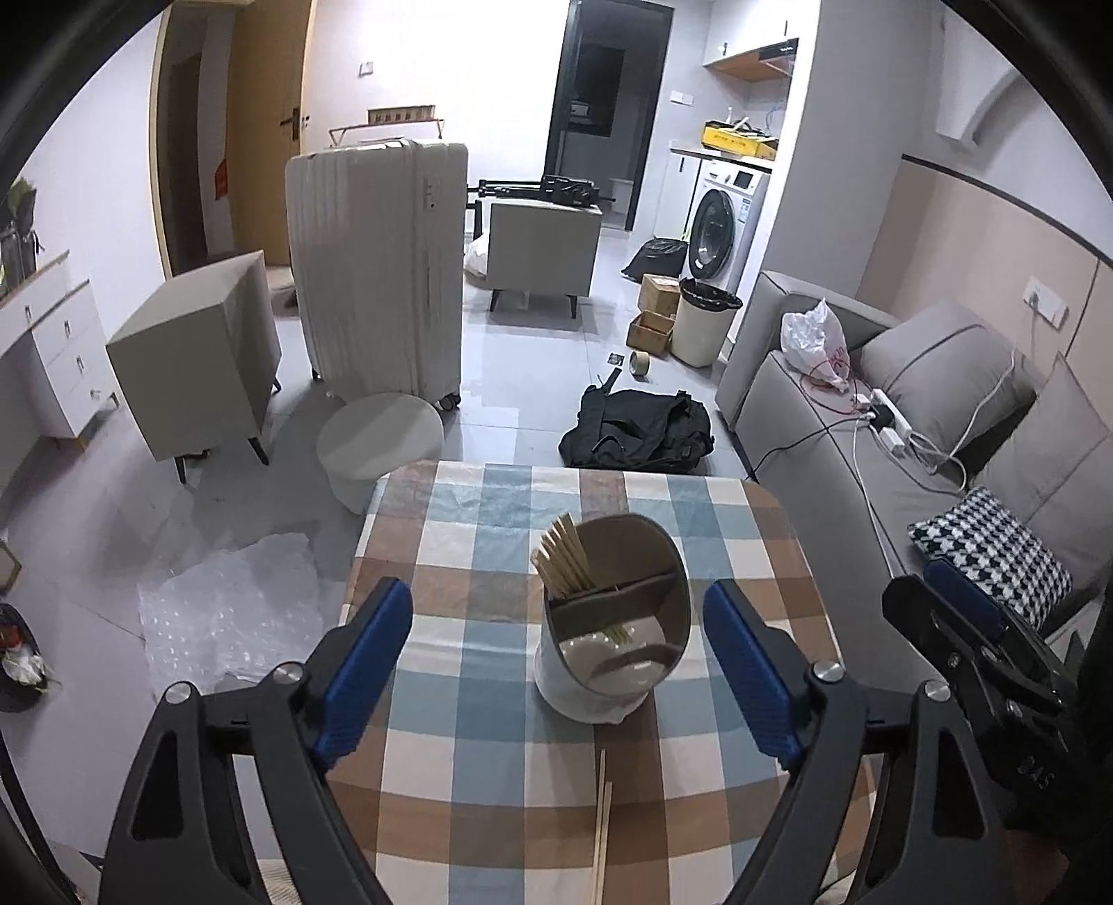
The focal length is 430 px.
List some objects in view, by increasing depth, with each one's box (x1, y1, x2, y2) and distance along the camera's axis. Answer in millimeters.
1. white plastic bag: [140, 534, 324, 697], 647 mm
2. gray sofa: [716, 272, 1027, 691], 677 mm
3. white suitcase: [286, 139, 467, 408], 688 mm
4. white round stool: [317, 393, 444, 516], 818 mm
5. white plastic bag: [780, 300, 851, 392], 871 mm
6. black backpack: [559, 368, 714, 473], 1108 mm
7. white trash can: [671, 278, 742, 368], 1384 mm
8. cardboard box: [701, 126, 778, 160], 1445 mm
9. white washing machine: [684, 161, 769, 293], 1464 mm
10. cardboard box: [627, 311, 674, 356], 1535 mm
11. cardboard box: [638, 274, 680, 318], 1682 mm
12. white plastic bag: [464, 233, 490, 284], 1883 mm

